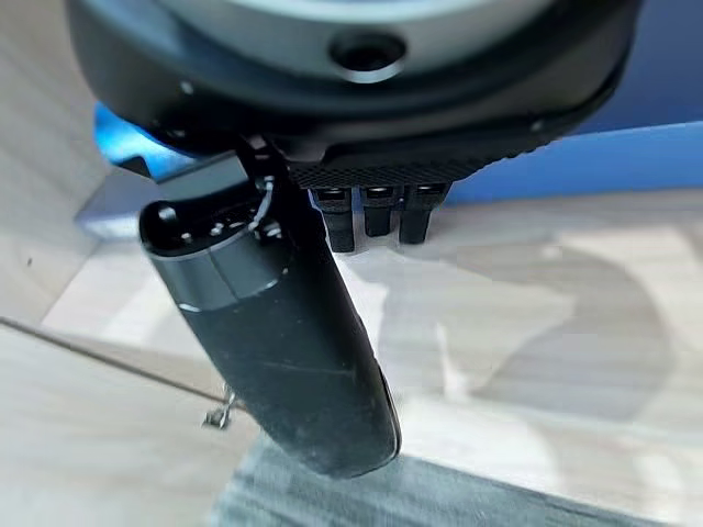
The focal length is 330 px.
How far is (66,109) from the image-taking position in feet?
1.201

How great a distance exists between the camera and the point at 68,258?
0.362 metres

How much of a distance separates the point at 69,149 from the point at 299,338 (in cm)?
45.1

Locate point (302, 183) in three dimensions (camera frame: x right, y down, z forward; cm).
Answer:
(-1.2, -2.1, 7.8)

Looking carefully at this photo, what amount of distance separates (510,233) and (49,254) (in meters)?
0.441

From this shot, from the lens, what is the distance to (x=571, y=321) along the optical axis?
0.363 ft

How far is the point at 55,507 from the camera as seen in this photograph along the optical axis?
0.382m

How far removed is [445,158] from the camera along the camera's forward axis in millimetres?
63

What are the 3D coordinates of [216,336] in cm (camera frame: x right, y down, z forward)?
(-2.7, 1.3, 6.7)

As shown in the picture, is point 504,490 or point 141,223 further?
point 504,490

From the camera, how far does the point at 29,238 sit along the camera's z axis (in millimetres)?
339

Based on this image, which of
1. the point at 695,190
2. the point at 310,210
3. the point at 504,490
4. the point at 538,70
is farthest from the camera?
the point at 695,190

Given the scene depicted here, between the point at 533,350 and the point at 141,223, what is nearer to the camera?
the point at 141,223

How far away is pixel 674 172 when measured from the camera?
4.67 inches

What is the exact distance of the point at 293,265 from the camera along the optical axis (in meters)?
0.066

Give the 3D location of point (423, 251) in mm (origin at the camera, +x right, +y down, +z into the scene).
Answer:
(34, -10, 154)

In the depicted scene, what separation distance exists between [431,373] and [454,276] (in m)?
0.042

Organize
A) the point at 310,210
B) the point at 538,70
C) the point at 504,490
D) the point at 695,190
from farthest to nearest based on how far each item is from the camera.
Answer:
the point at 695,190 > the point at 504,490 > the point at 310,210 > the point at 538,70

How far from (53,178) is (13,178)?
0.033 m

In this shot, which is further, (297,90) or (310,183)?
(310,183)

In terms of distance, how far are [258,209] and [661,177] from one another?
0.146 m

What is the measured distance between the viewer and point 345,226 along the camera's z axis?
0.470ft
